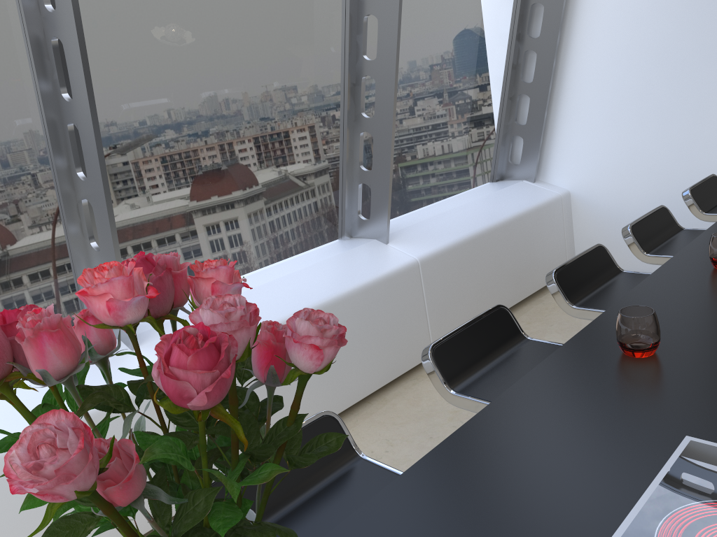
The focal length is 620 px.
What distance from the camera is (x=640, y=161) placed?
4020mm

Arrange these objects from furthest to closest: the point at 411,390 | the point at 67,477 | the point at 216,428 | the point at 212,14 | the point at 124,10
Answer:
1. the point at 411,390
2. the point at 212,14
3. the point at 124,10
4. the point at 216,428
5. the point at 67,477

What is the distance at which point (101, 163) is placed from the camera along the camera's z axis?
219 centimetres

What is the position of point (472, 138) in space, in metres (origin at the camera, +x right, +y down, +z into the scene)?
(0.80, -0.90, 4.32)

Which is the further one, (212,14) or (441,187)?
(441,187)

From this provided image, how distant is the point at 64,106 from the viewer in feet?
7.42

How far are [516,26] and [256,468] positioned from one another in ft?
13.7

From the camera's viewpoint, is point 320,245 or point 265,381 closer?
point 265,381

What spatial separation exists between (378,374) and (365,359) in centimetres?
13

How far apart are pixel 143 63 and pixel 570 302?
1.88m

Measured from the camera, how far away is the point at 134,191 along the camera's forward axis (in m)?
2.66

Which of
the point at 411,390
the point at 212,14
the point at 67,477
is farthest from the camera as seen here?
the point at 411,390

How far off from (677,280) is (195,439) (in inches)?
67.1

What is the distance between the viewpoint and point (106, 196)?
7.39ft

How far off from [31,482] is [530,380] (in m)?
1.20

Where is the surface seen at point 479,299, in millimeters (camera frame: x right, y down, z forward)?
(740, 191, 3805)

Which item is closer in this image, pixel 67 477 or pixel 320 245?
pixel 67 477

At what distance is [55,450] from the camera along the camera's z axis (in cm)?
40

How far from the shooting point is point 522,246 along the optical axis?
13.4ft

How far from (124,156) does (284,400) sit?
127 centimetres

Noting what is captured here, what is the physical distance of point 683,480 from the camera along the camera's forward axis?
1019 millimetres

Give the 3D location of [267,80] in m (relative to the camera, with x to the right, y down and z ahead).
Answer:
(-0.43, -0.89, 2.94)

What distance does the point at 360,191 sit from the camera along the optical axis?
3580 mm
